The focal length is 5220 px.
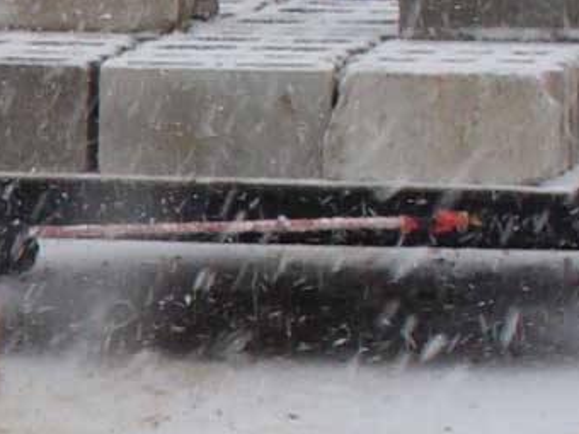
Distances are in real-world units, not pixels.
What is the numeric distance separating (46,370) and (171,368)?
312 mm

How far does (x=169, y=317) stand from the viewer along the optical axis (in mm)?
14531

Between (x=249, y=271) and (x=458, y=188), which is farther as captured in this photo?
(x=249, y=271)

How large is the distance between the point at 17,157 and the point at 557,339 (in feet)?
5.91

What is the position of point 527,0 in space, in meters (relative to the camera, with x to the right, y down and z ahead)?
(0.60, -0.55, 13.25)

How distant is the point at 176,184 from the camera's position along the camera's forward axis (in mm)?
12536

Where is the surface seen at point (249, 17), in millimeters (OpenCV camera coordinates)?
(-115, -574, 15036)

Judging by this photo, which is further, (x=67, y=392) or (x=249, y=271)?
(x=249, y=271)

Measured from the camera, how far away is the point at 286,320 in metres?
14.4

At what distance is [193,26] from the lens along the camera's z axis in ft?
47.9

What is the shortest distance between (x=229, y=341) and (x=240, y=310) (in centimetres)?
88

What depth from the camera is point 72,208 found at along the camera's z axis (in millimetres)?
12733

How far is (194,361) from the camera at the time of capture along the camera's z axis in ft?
43.5

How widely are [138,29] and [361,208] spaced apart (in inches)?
68.5

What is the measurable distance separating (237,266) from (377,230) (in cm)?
365

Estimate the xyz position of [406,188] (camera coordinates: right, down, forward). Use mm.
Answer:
(276, -68, 12347)

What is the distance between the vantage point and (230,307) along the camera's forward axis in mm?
14801

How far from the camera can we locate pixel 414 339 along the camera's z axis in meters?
13.8

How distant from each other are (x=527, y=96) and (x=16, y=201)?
4.47ft

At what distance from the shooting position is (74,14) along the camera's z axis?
45.8ft
